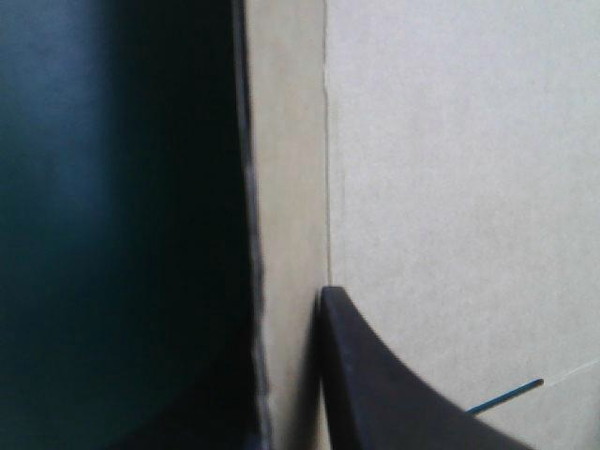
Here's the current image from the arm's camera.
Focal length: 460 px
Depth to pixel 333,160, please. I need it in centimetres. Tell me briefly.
Pixel 333,160 sits 15.6 centimetres from the camera.
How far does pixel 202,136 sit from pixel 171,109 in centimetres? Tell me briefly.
distance from pixel 171,109 to pixel 202,136 is roughly 1.1 centimetres
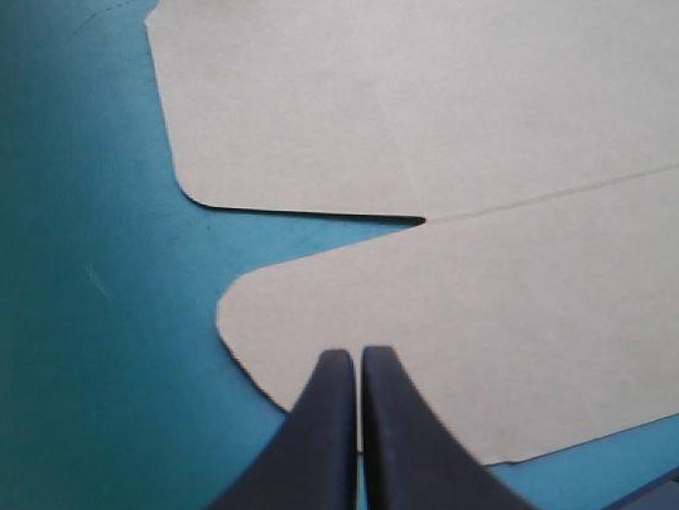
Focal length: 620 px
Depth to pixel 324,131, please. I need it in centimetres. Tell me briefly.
Pixel 324,131 sits 27.7 centimetres from the camera.
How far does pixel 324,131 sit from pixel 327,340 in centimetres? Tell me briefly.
distance from pixel 327,340 to pixel 324,131 is roughly 9.6 centimetres
